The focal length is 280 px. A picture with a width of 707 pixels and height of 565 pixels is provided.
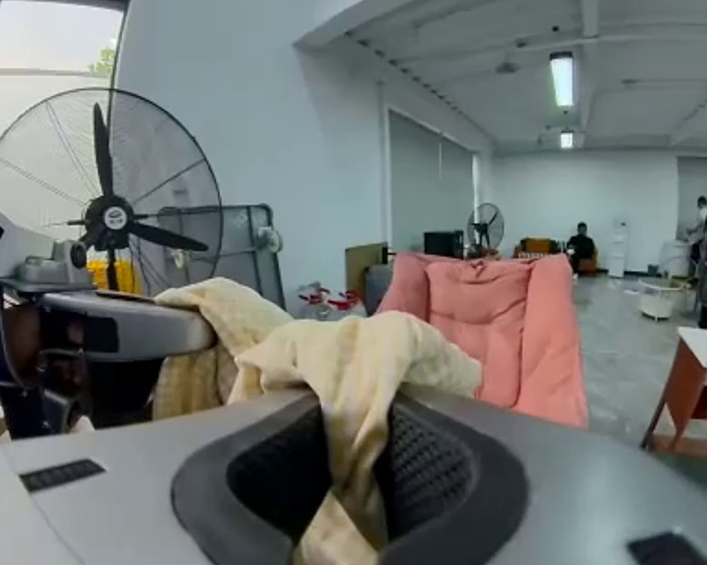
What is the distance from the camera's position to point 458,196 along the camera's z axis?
462.9 cm

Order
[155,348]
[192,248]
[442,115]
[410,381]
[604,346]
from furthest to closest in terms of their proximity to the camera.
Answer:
[442,115]
[604,346]
[192,248]
[155,348]
[410,381]

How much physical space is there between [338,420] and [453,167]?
5.01 metres

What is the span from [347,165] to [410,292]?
175.6 centimetres

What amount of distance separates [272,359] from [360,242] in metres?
2.59

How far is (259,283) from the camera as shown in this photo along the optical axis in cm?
166.6

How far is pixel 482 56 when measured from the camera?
7.086ft

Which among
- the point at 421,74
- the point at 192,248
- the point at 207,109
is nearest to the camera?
the point at 192,248

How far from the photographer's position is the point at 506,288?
920 mm

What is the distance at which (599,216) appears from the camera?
4.27 metres

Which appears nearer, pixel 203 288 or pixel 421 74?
pixel 203 288

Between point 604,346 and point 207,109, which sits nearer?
point 207,109

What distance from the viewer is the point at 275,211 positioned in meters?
1.88

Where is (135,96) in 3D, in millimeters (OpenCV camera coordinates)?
(-753, -605, 679)

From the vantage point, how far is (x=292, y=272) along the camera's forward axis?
82.00 inches

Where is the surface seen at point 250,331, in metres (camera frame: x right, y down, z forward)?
(-0.057, 0.028, 0.152)

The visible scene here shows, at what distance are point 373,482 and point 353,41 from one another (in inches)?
118.95

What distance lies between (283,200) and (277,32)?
1320 mm

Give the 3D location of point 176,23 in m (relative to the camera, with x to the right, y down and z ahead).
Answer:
(-1.077, -1.496, 1.065)

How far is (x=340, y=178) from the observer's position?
2.33m

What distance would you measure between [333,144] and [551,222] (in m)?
4.96

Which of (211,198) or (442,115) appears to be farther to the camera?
(442,115)

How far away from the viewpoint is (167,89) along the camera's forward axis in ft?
3.83
